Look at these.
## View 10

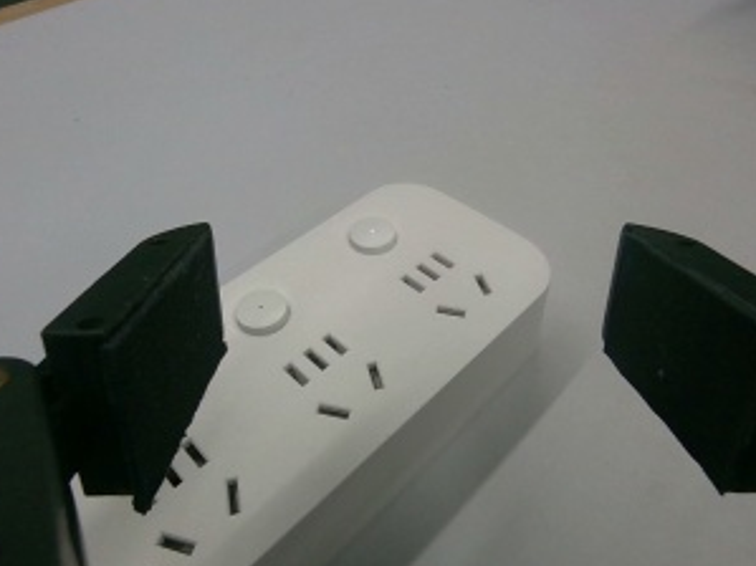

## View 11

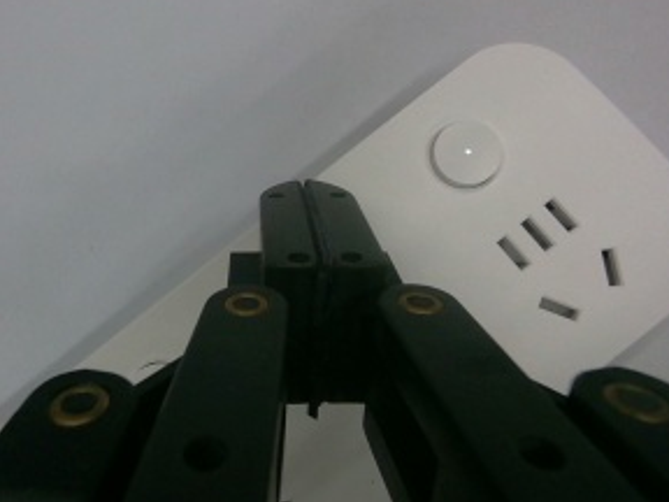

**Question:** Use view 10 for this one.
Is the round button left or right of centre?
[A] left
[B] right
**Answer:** A

